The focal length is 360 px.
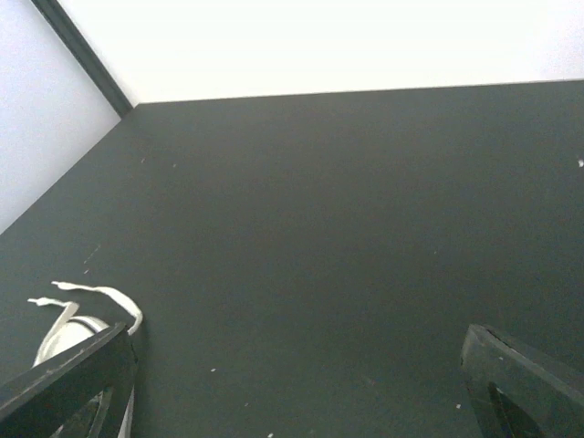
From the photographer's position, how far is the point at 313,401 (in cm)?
27.2

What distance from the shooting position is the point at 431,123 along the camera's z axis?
43.6 cm

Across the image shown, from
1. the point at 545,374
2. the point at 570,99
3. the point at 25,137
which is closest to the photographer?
the point at 545,374

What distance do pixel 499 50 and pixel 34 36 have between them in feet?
2.610

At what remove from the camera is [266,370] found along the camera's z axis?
0.300 meters

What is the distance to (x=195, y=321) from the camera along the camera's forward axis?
35.6 cm

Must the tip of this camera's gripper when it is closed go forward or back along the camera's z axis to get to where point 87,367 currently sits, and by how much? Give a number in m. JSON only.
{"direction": "back", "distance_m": 0.021}

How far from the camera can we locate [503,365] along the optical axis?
0.249ft

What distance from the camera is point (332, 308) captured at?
0.317 meters

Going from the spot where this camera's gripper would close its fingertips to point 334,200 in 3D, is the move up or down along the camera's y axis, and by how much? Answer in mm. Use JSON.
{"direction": "up", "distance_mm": 56}

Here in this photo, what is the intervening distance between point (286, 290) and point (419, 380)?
0.140 m

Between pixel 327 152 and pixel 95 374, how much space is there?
0.416 metres

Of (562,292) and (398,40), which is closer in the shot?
(562,292)

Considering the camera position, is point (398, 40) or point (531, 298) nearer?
point (531, 298)

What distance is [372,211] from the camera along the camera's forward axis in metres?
0.376

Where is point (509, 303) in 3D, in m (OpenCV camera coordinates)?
(0.170, 0.064, 0.272)

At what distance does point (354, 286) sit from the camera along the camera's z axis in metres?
0.326

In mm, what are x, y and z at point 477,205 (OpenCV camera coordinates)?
(180, -14, 338)

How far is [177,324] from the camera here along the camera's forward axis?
36.2 centimetres

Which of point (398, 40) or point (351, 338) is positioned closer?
point (351, 338)

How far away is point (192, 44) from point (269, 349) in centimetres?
54.1

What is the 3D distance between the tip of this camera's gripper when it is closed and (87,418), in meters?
0.052

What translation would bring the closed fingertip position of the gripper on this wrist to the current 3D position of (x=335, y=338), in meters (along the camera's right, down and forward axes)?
(0.037, 0.066, 0.204)

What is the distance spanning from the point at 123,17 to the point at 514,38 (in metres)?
0.629

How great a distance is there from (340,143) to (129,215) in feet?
1.049

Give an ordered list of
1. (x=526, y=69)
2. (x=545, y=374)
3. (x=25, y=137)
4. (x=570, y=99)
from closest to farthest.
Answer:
(x=545, y=374), (x=570, y=99), (x=526, y=69), (x=25, y=137)

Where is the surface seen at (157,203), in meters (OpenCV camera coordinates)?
(-0.189, -0.023, 0.515)
